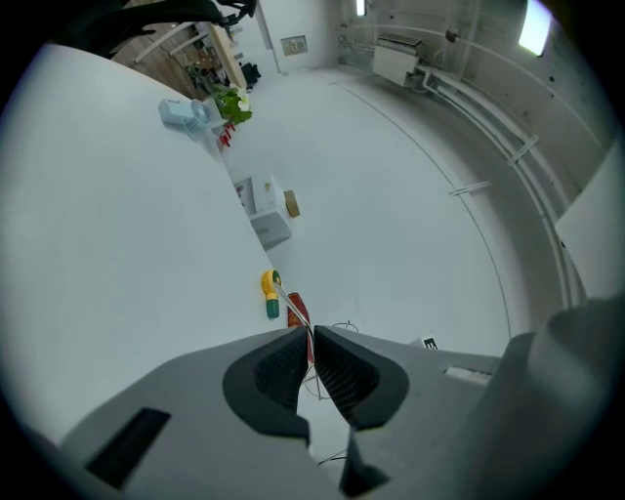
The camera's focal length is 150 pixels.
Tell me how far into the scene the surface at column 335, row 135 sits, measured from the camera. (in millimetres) roughly 1200 mm
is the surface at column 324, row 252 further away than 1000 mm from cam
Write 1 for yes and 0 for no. 0
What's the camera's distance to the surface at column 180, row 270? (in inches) roughly 6.4 in
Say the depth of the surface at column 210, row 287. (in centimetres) roughly 21.3 cm
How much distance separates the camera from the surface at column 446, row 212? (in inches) roughly 32.9 in
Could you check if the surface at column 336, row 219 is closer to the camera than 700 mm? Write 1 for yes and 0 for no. 0
